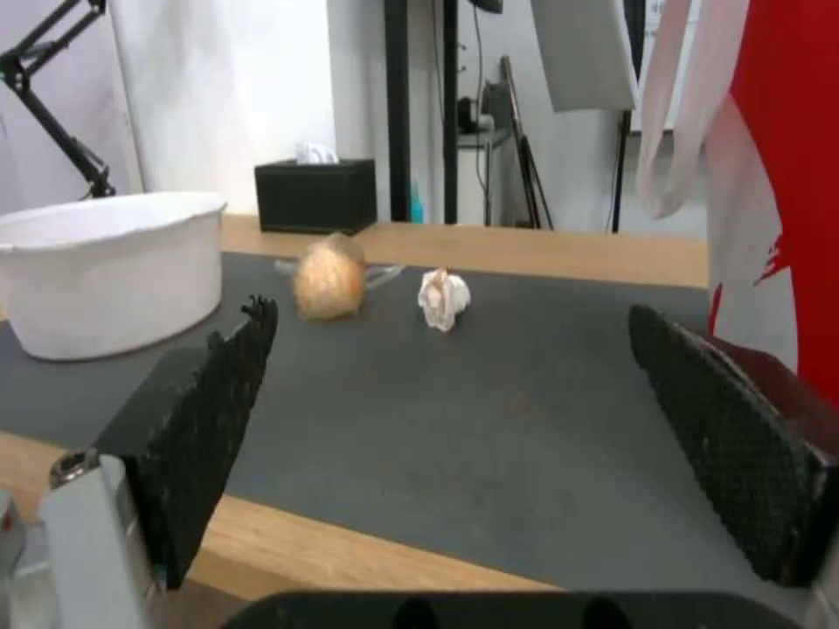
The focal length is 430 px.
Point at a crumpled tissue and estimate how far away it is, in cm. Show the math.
Position in the image: (442, 300)
Endpoints: (417, 292), (466, 308)
Apparent size = √((466 - 417)² + (308 - 292)²) = 52 px
Actual size ≈ 5.7 cm
Distance from the camera = focal length × actual size / apparent size = 430 × 5.7 / 52 = 47.1 cm
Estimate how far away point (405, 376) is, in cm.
37.2
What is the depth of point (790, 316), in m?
0.20
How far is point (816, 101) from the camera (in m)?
0.18
